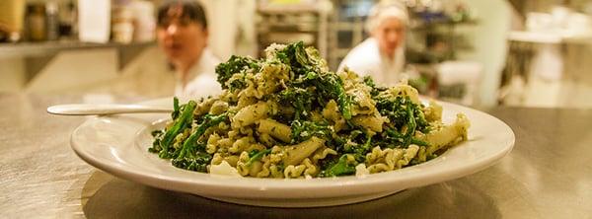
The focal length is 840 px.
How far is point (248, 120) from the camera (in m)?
0.555
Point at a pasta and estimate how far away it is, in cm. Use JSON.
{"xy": [303, 122], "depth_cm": 55.0}
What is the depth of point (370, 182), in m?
0.459
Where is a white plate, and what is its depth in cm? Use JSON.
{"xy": [151, 170], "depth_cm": 48.5}
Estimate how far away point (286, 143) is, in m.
0.555
